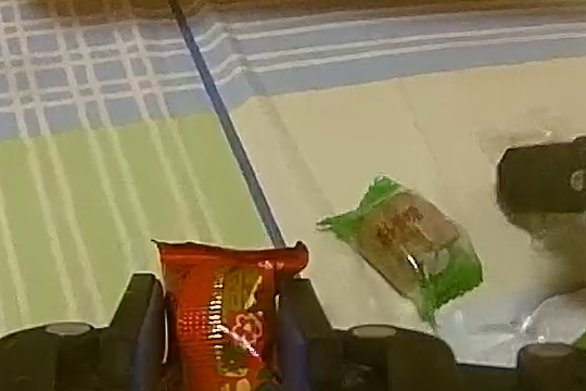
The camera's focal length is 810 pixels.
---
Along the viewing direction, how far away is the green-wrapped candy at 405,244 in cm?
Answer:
20.2
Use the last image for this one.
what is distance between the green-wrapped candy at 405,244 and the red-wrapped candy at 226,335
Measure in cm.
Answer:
7.5
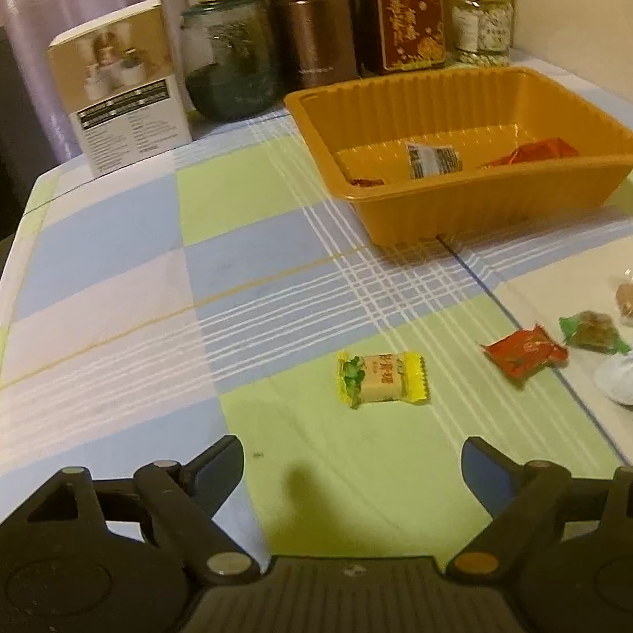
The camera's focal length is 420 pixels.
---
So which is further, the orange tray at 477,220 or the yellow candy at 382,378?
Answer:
orange tray
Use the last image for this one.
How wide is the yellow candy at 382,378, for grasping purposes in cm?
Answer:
2.5
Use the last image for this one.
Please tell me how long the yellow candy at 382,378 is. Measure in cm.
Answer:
4.7
